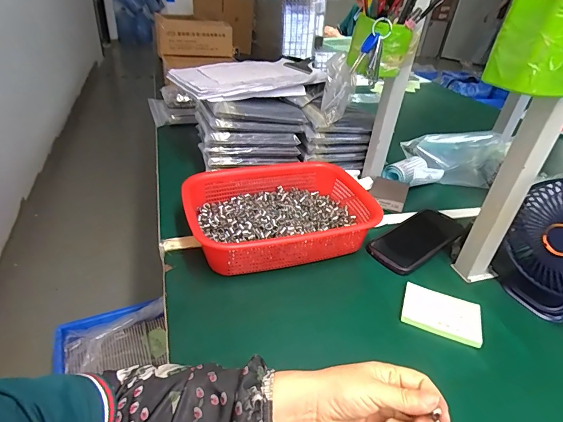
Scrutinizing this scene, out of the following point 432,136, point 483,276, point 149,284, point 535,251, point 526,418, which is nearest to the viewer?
point 526,418

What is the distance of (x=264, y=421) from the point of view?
29.2 cm

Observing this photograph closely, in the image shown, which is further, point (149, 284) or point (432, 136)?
point (149, 284)

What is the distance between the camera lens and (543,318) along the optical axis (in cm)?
49.2

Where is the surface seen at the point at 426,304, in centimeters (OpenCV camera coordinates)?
(19.3, 12.5, 47.5)

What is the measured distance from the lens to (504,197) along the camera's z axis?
0.462 m

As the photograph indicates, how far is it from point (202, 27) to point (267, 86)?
0.829 m

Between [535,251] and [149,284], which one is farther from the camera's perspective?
[149,284]

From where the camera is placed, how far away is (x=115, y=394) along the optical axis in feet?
0.964

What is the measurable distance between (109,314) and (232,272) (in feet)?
2.618

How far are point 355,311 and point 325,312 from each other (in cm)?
4.1

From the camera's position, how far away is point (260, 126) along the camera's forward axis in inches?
27.22

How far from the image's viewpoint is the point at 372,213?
1.766ft

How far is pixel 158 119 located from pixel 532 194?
3.021 feet

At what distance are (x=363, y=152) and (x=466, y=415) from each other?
0.528 meters

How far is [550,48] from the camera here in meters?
0.327

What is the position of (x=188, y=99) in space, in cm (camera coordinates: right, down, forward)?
(-28.2, -33.9, 107.0)

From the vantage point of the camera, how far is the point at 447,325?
453mm

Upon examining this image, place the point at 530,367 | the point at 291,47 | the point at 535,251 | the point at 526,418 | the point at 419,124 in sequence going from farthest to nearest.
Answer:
the point at 291,47
the point at 419,124
the point at 535,251
the point at 530,367
the point at 526,418

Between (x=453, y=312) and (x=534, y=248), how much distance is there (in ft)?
0.470

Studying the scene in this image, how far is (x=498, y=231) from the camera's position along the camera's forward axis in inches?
19.37

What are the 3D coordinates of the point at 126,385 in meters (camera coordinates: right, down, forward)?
(-0.134, 0.151, 0.302)
